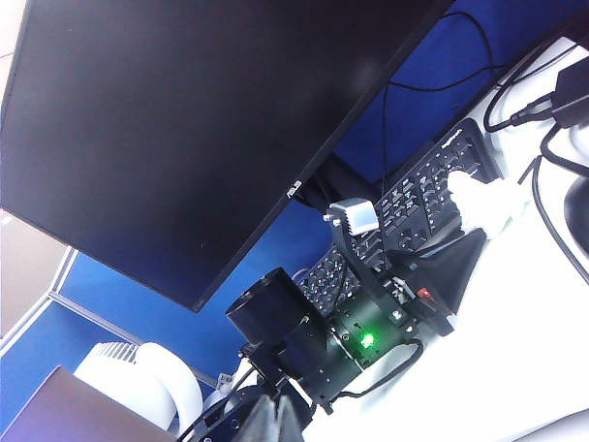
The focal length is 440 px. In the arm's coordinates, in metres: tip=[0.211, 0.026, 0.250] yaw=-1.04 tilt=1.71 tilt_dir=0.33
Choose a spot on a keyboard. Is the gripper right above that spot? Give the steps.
Keyboard: at (418, 215)
Where the gripper would land: below the image
Error right in the image ≈ 0.015 m
Error up in the image ≈ 0.390 m
Image right, in the arm's axes = (cos(yaw), sin(yaw)) = (cos(-1.04), sin(-1.04)) = (0.506, -0.862)
Image up, in the arm's axes = (-sin(yaw), cos(yaw)) = (0.862, 0.506)
Move = error right · image right + error up · image up = 0.015 · (0.506, -0.862) + 0.390 · (0.862, 0.506) = (0.344, 0.184) m
New position = tip + move = (0.211, 0.026) + (0.344, 0.184) = (0.555, 0.210) m
Distance to move = √(0.344² + 0.184²) = 0.390 m
Lined up (within 0.02 m)? 0.390 ≥ 0.02, so no
